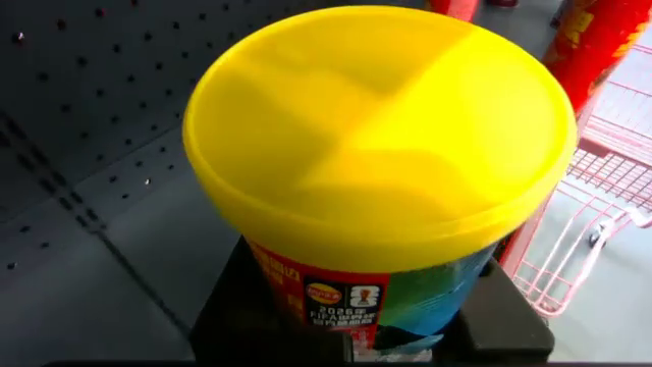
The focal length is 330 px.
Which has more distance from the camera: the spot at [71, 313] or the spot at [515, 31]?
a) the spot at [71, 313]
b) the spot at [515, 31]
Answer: b) the spot at [515, 31]
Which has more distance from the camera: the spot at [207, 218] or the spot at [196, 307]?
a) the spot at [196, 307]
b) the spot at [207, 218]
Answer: b) the spot at [207, 218]
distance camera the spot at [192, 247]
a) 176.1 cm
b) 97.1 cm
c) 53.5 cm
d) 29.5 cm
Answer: d) 29.5 cm
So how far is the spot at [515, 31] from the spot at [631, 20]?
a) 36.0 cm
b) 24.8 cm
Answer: a) 36.0 cm
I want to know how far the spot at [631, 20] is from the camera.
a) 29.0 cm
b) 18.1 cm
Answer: a) 29.0 cm
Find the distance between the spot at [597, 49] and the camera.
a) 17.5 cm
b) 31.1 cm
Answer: b) 31.1 cm
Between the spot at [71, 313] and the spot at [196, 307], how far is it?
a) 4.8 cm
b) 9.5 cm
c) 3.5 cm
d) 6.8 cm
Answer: b) 9.5 cm
